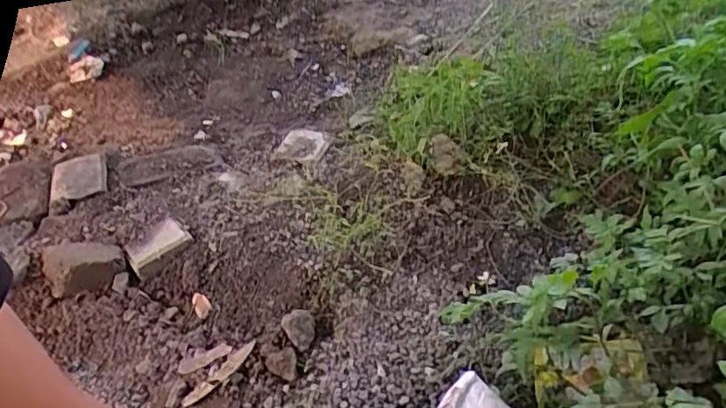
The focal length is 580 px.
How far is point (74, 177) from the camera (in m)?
1.119
